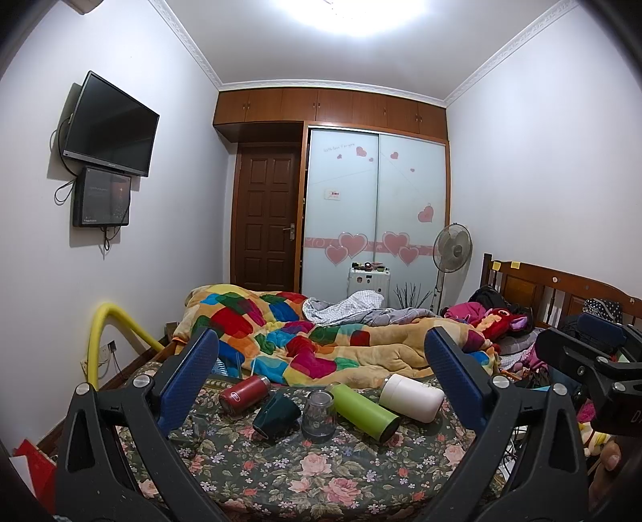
the surface at [332, 351] depth: 904 millimeters
depth at the surface at [405, 456]: 335 millimeters
the surface at [286, 200] → the surface at [330, 214] length: 806 millimeters
depth at the surface at [155, 341]: 1312 millimeters
real distance the surface at [405, 456] to the surface at [360, 387]: 378 millimeters
